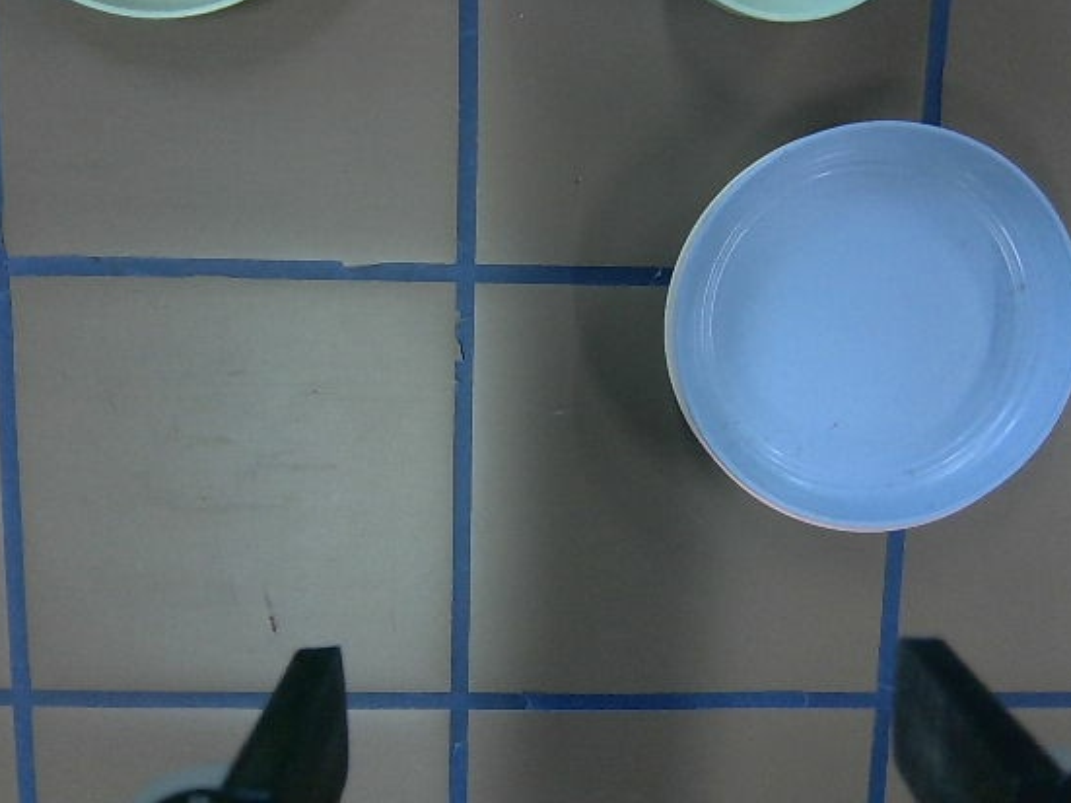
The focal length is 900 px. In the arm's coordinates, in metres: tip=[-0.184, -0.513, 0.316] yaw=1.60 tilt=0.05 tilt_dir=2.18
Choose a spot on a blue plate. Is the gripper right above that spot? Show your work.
Blue plate: pixel (873, 331)
Where the gripper would land: (548, 394)
Offset right in the image ≈ 0.174 m
Offset up in the image ≈ 0.030 m
Image right, in the arm's axes = (cos(yaw), sin(yaw)) = (cos(1.60), sin(1.60)) = (-0.029, 1.000)
Image up, in the arm's axes = (-sin(yaw), cos(yaw)) = (-1.000, -0.029)
Move = offset right * image right + offset up * image up = 0.174 * (-0.029, 1.000) + 0.030 * (-1.000, -0.029) = (-0.035, 0.173) m
Target = tip + move = (-0.184, -0.513) + (-0.035, 0.173) = (-0.219, -0.340) m
Length of the move = sqrt((-0.035)^2 + 0.173^2) = 0.177 m
Lined up (within 0.02 m)? 0.177 >= 0.02, so no
